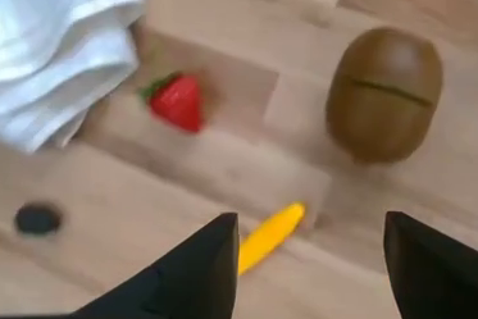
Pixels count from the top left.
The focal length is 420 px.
The brown kiwi has a width of 4.9cm.
For the red strawberry, the width is 3.1cm.
The red strawberry lies at roughly 23.0cm from the camera.
The brown kiwi sits 18.5cm from the camera.
